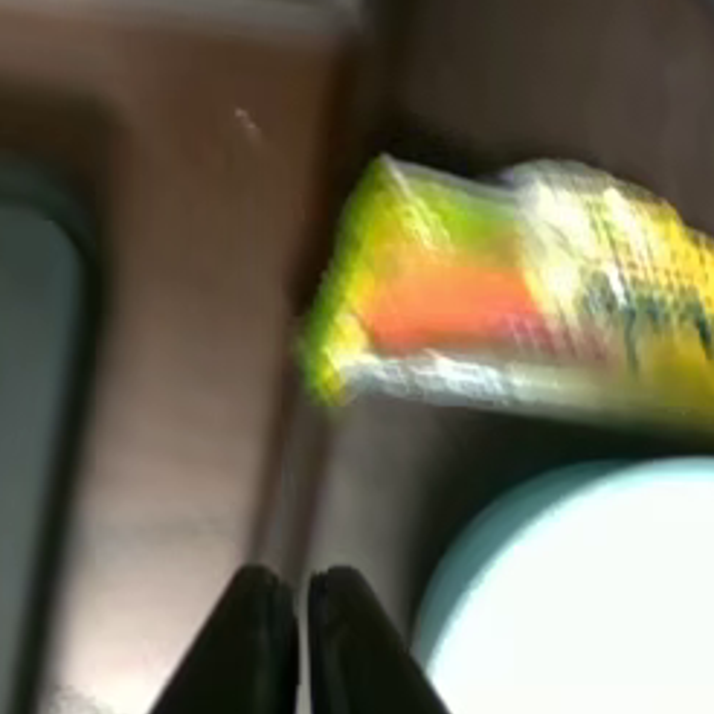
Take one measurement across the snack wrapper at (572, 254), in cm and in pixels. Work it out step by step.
True span ≈ 6.3 cm
Edges: (557, 413), (581, 167)
Span in pixels = √((581 - 557)² + (413 - 167)²) = 247 px
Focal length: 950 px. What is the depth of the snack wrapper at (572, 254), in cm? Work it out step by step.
Distance = focal length · true span / span in pixels = 950 · 6.3 / 247 = 24.2 cm
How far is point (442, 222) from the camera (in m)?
0.221
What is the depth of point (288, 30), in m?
0.232
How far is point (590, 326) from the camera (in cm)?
23.6
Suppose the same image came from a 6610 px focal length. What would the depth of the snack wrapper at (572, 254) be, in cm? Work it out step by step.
Distance = focal length · true span / span in pixels = 6610 · 6.3 / 247 = 168.6 cm
